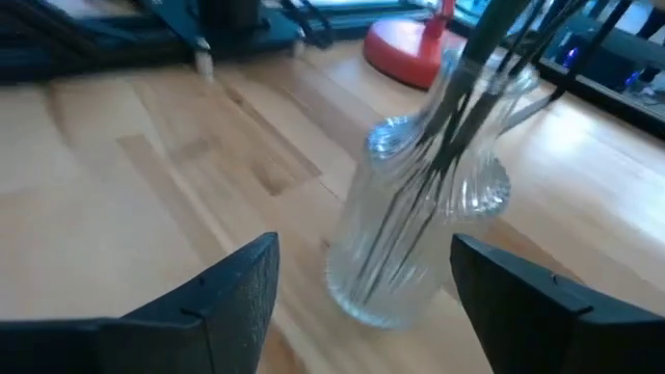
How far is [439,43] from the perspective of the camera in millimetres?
402

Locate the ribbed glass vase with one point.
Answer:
[417, 212]

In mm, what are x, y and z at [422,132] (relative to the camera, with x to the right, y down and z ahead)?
(30, -19, 118)

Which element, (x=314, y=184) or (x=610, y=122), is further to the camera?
(x=610, y=122)

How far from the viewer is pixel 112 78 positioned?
273mm

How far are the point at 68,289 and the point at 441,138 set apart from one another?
0.172 m

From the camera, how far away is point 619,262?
238 mm

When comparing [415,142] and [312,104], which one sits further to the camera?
[312,104]

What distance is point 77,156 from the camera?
0.206 metres

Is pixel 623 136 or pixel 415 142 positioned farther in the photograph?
pixel 623 136

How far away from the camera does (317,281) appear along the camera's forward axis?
0.179 meters

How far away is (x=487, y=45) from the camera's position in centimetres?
10.2

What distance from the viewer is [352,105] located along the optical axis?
320 millimetres

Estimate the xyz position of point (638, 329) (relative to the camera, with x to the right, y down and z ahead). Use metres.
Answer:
(0.043, 0.020, 0.048)

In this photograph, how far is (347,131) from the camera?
0.287m

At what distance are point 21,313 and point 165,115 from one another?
0.155 m

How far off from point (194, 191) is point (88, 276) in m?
0.070

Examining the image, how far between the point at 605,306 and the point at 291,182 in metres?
0.188
